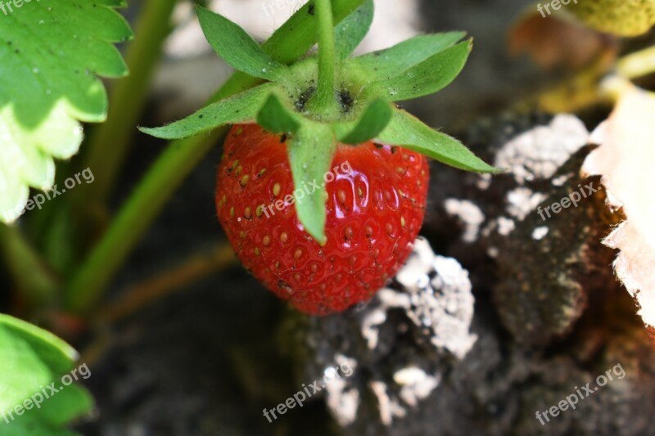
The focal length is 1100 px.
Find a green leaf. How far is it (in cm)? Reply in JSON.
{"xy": [216, 114], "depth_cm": 12.9}
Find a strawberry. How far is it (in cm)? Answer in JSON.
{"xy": [350, 222], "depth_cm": 13.3}
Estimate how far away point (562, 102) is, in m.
0.192
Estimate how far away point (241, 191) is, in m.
0.136
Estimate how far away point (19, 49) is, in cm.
13.8
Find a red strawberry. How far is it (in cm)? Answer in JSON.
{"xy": [321, 135], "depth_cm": 12.9}
